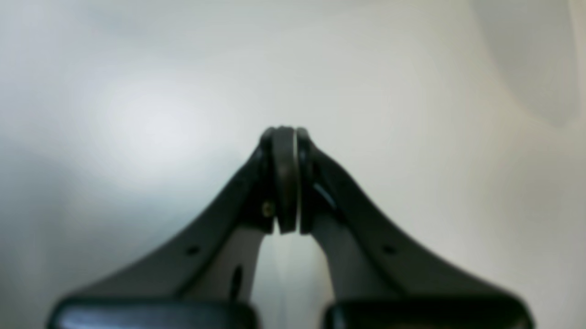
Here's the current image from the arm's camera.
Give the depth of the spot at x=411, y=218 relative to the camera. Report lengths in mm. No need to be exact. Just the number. 150
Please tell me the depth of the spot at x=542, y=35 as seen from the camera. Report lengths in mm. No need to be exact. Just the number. 206
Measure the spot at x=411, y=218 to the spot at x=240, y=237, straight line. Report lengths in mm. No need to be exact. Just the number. 116
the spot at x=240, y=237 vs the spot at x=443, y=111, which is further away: spot at x=443, y=111
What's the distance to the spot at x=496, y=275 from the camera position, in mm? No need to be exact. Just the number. 142
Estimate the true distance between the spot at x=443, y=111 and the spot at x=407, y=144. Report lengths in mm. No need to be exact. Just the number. 40
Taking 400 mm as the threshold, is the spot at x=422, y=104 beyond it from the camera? no
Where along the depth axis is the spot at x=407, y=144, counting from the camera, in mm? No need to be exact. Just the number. 167
